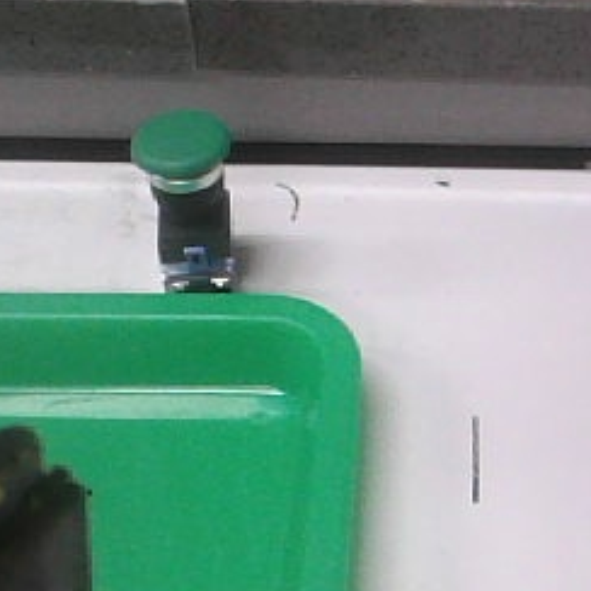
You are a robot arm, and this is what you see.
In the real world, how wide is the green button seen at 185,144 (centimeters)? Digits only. 3.8
